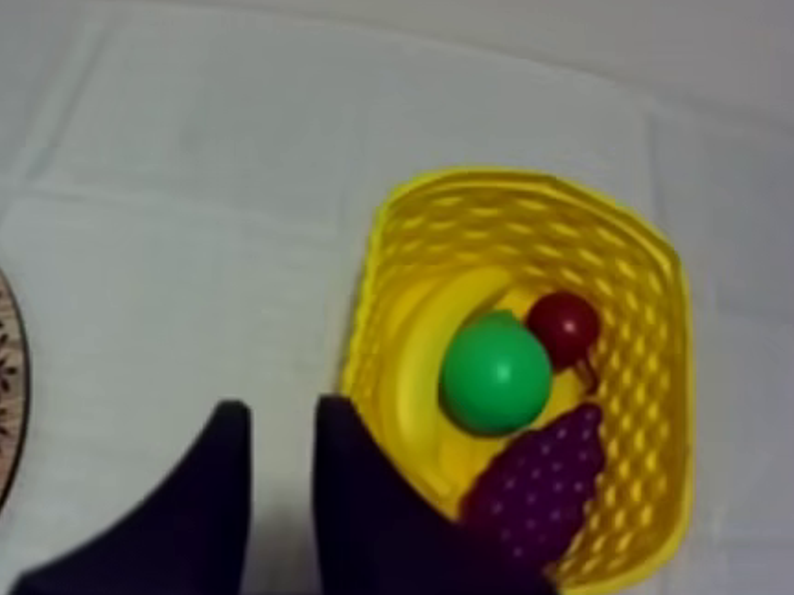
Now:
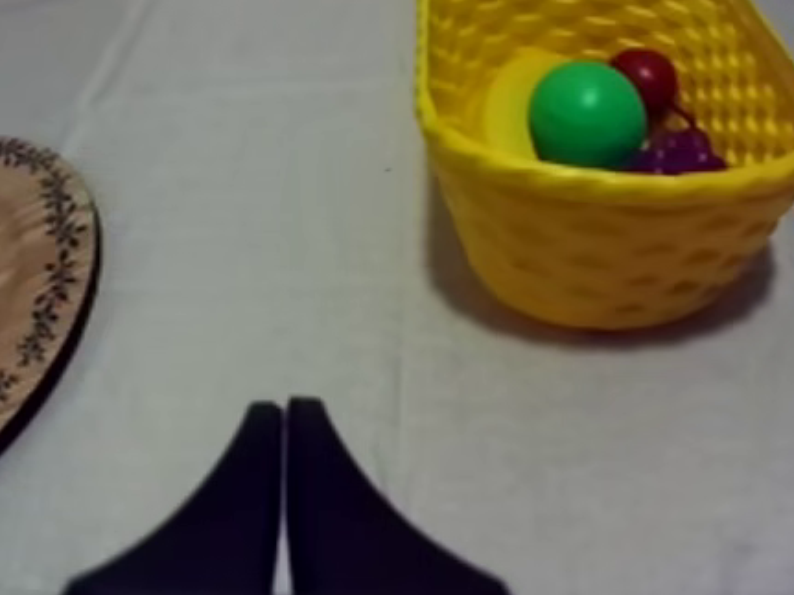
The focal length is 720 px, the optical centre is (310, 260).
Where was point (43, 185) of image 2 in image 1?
out of view
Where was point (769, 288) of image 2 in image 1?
hidden
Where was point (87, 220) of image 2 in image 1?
[18, 361]
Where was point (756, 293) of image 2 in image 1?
hidden
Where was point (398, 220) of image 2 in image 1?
[300, 427]
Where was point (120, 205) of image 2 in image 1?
[49, 338]
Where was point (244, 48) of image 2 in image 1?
[190, 142]
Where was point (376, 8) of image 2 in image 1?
[335, 114]
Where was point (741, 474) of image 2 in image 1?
out of view
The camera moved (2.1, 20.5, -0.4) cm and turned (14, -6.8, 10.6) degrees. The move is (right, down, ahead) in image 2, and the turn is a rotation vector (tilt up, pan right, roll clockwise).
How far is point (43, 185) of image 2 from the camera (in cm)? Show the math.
Same point in image 1: out of view, so can't triangulate
Depth: about 42.2 cm
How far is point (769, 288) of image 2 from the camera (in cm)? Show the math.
Same point in image 1: hidden, so can't triangulate
Depth: about 30.2 cm
